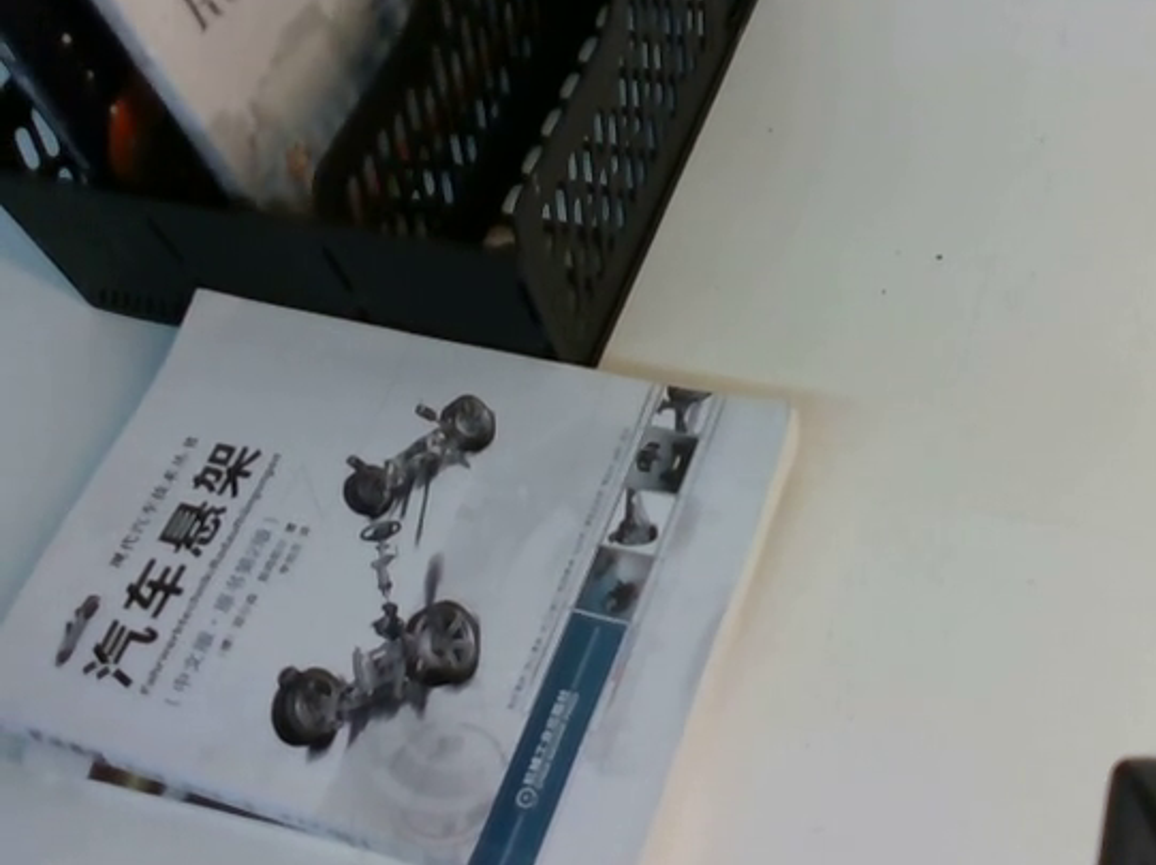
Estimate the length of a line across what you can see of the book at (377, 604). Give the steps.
True span ≈ 19.0 cm
Endpoints: (312, 831), (452, 345)
Apparent span = √((452 - 312)² + (831 - 345)²) = 506 px
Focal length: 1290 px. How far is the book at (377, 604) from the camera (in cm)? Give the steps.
Depth = focal length · true span / apparent span = 1290 · 19.0 / 506 = 48.4 cm
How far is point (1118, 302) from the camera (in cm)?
50.4
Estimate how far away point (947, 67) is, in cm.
58.2
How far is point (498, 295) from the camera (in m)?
0.469
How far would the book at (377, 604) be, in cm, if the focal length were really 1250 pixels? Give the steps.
Depth = focal length · true span / apparent span = 1250 · 19.0 / 506 = 46.9 cm
